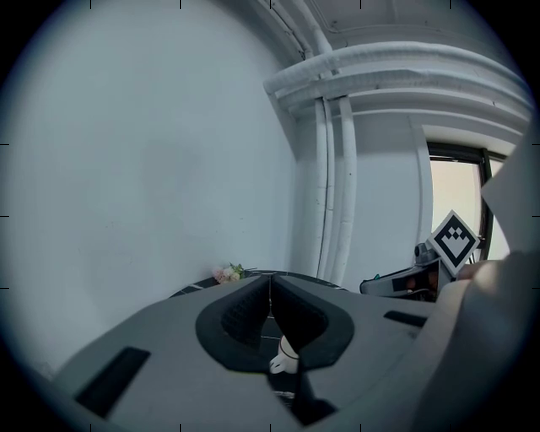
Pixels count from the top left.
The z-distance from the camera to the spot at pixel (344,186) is 0.778 meters.
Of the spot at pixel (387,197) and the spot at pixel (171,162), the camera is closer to the spot at pixel (171,162).
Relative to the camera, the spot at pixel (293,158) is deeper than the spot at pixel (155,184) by 0.815 meters.
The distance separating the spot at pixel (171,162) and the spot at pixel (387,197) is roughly 1.376 meters.
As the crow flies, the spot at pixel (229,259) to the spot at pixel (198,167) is 0.498 meters.
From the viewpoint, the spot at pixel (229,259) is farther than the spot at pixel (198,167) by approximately 0.174 meters.
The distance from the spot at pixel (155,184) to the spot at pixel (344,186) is 1.012 meters.
